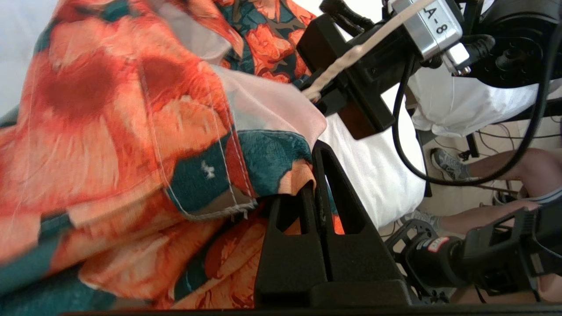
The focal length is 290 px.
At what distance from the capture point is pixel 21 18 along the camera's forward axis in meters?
0.285

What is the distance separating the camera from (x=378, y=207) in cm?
54.1

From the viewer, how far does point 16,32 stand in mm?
280

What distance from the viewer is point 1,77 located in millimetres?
271

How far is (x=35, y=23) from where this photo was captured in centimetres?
29.1

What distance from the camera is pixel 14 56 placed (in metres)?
0.277

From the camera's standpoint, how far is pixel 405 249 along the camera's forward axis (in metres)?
0.503

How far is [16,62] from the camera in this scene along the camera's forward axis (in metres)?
0.278

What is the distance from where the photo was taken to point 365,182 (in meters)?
0.527
